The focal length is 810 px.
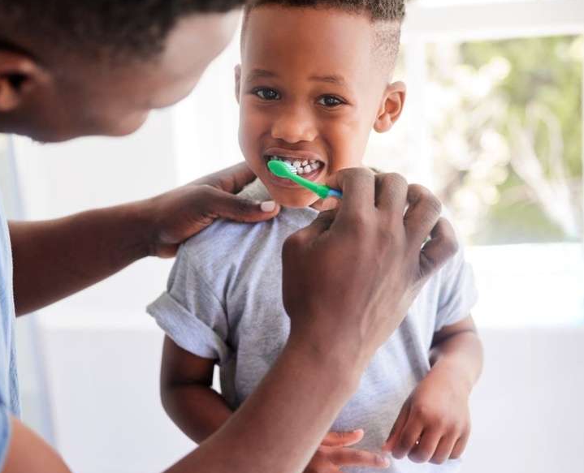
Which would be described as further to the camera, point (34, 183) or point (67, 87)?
point (34, 183)

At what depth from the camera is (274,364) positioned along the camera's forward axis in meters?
0.64

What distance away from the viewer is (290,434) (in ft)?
2.01

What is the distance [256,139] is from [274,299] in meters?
0.18

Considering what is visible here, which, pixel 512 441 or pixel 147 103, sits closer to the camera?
pixel 147 103

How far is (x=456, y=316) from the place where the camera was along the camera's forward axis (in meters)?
1.01

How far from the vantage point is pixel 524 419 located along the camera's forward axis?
4.80ft

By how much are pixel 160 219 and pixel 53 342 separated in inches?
29.0

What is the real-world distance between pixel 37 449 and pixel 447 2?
4.06 ft

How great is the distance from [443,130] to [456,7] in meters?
0.26

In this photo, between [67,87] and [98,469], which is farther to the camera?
[98,469]

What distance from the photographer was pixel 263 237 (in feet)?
3.06

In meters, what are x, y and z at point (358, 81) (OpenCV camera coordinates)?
(0.07, -0.17, 0.90)

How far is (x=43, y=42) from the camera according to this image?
21.1 inches

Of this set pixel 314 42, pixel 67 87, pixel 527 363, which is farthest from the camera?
pixel 527 363

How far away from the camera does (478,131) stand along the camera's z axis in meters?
1.68

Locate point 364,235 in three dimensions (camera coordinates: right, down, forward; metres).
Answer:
(0.06, 0.00, 0.66)

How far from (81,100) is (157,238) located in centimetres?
40

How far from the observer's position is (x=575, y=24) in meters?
1.51

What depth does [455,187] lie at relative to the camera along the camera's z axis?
1.72 metres

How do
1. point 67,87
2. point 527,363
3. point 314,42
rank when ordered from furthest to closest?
point 527,363, point 314,42, point 67,87

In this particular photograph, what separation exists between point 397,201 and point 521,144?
106 cm

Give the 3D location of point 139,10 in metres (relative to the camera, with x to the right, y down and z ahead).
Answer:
(-0.10, -0.15, 0.53)
